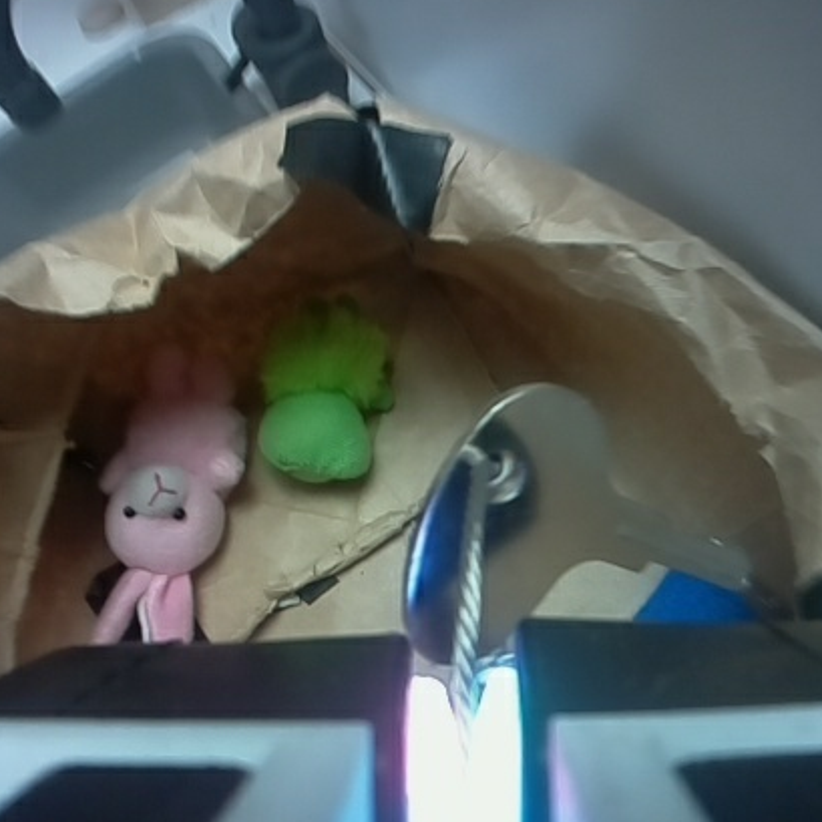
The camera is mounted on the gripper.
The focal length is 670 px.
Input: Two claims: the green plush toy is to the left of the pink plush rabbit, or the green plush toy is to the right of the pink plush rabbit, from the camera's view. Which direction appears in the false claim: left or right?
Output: left
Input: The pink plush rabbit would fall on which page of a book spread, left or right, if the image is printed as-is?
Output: left
